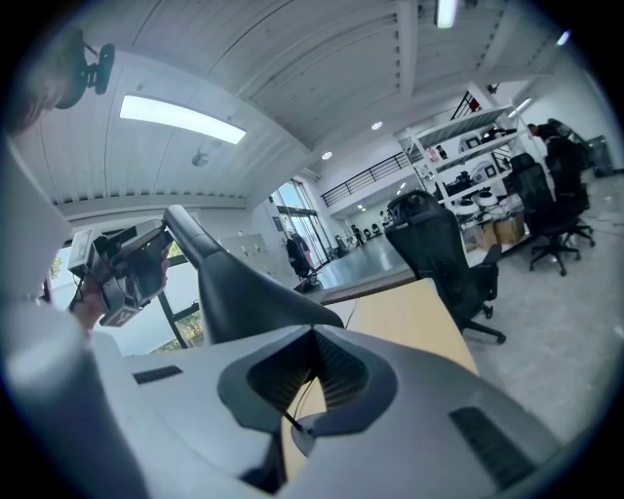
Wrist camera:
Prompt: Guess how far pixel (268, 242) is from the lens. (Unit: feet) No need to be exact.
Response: ~11 ft

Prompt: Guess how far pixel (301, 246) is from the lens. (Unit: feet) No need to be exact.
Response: ~11 ft

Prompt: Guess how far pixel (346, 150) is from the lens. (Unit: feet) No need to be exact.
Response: ~14 ft

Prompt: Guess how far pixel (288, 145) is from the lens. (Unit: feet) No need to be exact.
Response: ~7 ft

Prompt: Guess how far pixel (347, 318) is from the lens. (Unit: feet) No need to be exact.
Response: ~2 ft

